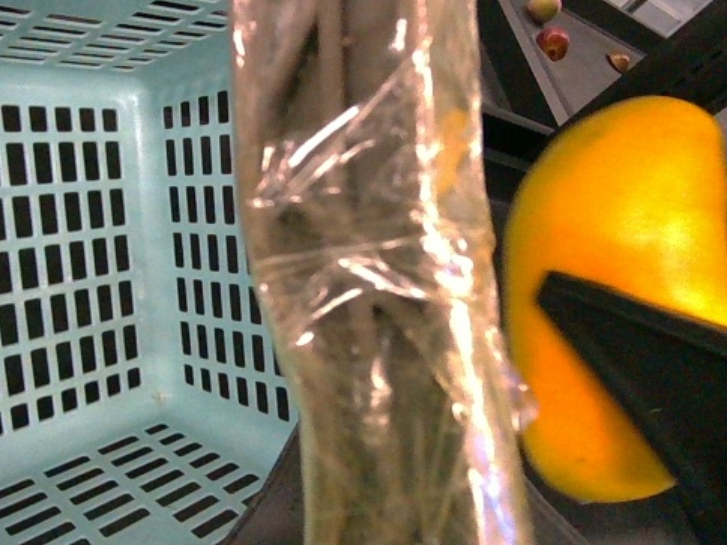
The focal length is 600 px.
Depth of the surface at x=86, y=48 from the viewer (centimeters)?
approximately 25 cm

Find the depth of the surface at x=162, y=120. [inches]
approximately 13 in

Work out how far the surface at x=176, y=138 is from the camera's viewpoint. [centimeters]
approximately 33 cm

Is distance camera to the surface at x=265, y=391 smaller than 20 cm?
no

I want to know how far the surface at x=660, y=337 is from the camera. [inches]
approximately 6 in

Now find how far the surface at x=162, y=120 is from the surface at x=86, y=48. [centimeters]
approximately 7 cm

